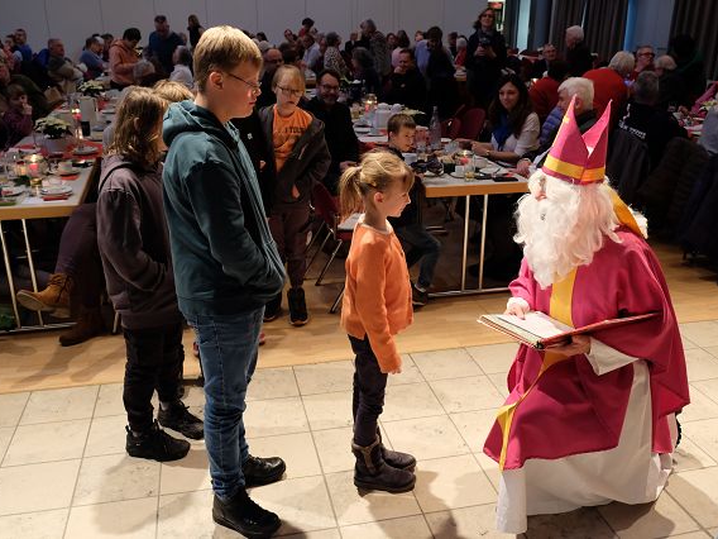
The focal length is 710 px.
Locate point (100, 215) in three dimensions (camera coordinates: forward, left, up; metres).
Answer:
(2.56, 0.93, 0.19)

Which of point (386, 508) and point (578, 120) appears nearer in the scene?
point (386, 508)

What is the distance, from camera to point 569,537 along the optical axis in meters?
2.43

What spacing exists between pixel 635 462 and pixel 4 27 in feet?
48.1

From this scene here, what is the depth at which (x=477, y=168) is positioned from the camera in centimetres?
471

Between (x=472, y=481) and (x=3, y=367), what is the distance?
245 centimetres

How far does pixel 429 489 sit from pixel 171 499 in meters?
0.96

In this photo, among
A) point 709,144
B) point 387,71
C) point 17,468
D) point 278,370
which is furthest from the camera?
point 387,71

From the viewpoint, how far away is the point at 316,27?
14805mm

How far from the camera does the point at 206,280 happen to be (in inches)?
81.1

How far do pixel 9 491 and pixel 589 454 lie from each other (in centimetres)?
213

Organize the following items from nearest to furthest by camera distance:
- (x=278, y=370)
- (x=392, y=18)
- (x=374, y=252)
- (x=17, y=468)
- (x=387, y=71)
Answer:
(x=374, y=252), (x=17, y=468), (x=278, y=370), (x=387, y=71), (x=392, y=18)

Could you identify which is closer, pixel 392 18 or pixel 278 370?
pixel 278 370

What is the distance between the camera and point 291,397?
3302 millimetres

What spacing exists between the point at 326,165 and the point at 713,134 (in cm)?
310

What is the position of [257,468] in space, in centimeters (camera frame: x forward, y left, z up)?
(270, 39, -76)

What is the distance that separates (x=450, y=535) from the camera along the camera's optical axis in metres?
2.44

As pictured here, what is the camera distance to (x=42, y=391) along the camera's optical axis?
3.38 m

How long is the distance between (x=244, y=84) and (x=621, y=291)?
4.17ft

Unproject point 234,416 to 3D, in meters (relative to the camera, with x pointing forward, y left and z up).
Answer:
(2.30, 0.40, -0.48)

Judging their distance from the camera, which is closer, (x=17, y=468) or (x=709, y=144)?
(x=17, y=468)

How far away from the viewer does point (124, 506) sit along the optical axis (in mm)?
2594

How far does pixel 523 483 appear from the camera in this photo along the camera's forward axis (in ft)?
7.46
